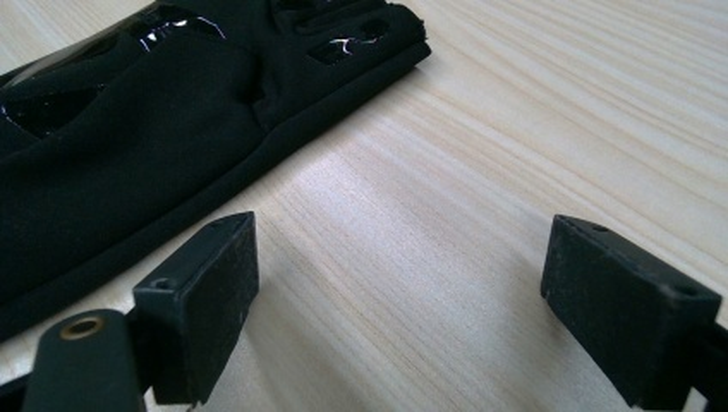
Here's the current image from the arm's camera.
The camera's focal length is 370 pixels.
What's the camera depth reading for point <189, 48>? 12.5 cm
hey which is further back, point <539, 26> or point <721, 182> point <539, 26>
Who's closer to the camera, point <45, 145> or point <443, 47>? point <45, 145>
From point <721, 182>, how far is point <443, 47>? 10.5 cm
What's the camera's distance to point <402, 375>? 9.2 cm
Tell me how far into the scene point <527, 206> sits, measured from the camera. 11.5 cm
